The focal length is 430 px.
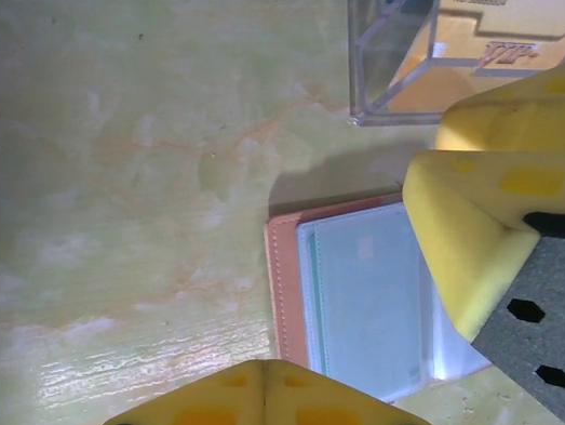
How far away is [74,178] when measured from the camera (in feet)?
0.483

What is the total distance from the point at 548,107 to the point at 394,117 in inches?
3.94

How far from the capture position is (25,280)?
0.144m

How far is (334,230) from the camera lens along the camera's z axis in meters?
0.181

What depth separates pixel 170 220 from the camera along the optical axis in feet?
0.534

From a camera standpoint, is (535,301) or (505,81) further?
(505,81)

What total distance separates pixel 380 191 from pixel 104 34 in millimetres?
133

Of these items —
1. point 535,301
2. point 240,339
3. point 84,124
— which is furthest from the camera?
point 240,339

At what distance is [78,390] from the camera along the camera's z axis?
0.509 feet

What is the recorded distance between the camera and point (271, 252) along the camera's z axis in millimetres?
175

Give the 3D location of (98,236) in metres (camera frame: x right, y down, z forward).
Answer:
(-0.068, 0.009, 0.153)

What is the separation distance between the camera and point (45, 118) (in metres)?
0.142

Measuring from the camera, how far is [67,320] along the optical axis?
0.495 ft

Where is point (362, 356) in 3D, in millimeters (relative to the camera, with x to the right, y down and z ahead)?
(36, 66, 194)

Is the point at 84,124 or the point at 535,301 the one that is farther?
the point at 84,124

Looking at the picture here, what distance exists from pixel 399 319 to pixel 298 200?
0.075m

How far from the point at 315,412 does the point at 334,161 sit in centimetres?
13.3
